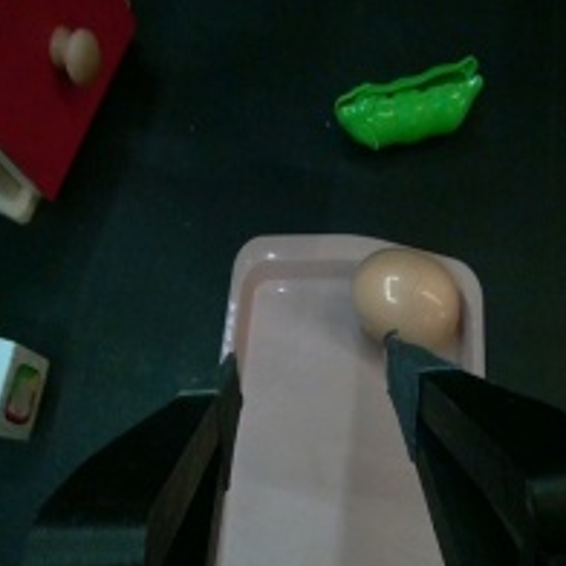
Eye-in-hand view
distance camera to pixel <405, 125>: 290 millimetres
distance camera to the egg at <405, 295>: 240 millimetres
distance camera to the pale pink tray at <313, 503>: 248 millimetres
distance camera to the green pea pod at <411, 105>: 287 millimetres
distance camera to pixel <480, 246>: 284 millimetres
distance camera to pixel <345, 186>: 301 millimetres
